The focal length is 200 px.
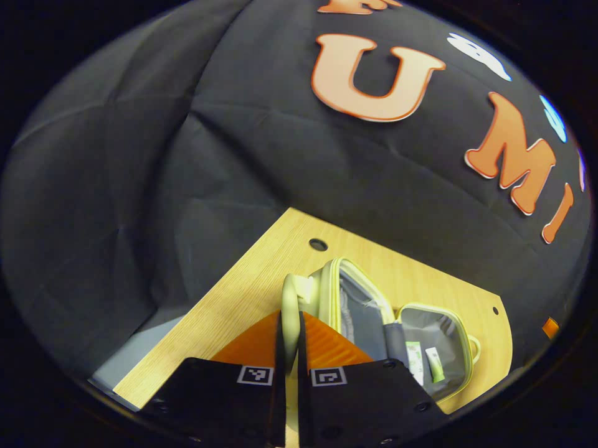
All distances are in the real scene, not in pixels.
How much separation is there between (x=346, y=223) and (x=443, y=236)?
1.127ft

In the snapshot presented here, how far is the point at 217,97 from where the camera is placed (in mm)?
464

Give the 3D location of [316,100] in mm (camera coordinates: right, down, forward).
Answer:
(51, -376, 438)

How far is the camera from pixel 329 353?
8.0 centimetres

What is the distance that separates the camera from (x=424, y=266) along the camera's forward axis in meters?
0.615

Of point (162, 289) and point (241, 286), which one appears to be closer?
point (241, 286)

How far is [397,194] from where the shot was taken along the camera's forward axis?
524 millimetres

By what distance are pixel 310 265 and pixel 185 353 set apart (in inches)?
14.01

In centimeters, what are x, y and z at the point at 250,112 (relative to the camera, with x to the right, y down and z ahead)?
(-14.0, -37.4, 48.8)

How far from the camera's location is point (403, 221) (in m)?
0.564

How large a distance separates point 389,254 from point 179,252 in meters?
0.804

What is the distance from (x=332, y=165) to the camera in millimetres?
549

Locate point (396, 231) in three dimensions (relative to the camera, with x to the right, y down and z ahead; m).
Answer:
(0.318, 0.025, 0.595)

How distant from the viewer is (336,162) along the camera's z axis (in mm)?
540

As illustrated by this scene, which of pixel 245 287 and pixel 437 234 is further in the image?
pixel 437 234

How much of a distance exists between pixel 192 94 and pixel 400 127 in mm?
649

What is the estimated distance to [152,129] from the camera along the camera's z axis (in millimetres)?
411

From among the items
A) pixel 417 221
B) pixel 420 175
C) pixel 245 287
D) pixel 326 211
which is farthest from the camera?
pixel 326 211

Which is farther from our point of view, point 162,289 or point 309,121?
point 162,289

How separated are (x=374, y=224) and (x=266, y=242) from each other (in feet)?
1.151

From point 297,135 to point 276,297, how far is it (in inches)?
18.71

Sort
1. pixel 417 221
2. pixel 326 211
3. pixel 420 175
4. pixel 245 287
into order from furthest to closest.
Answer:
1. pixel 326 211
2. pixel 417 221
3. pixel 420 175
4. pixel 245 287

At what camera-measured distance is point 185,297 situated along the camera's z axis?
810mm
